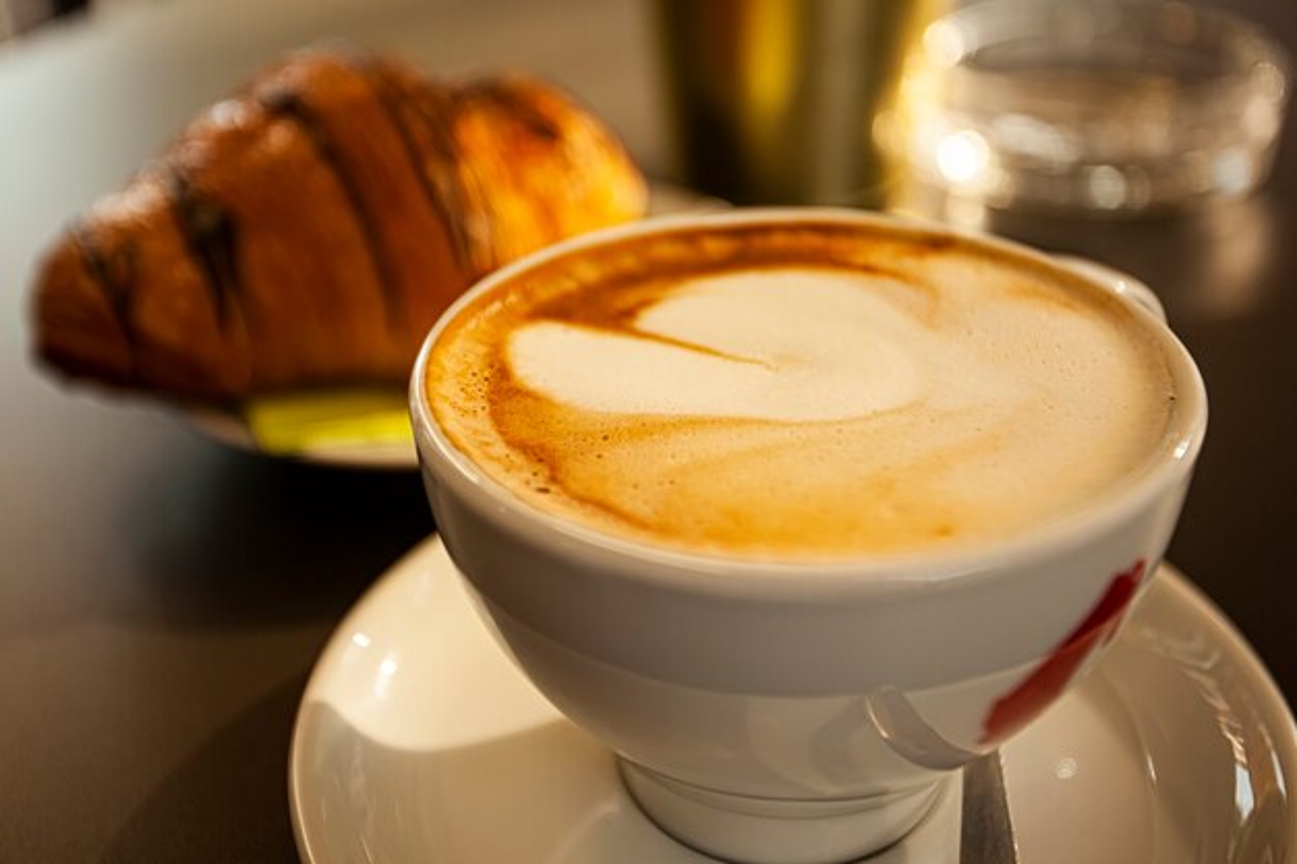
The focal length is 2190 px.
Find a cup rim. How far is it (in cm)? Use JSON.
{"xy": [844, 568], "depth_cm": 26.6}
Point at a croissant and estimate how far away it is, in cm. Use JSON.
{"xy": [320, 228], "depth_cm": 46.0}
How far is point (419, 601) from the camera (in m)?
0.362
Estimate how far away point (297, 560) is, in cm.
40.4
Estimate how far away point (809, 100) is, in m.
0.525
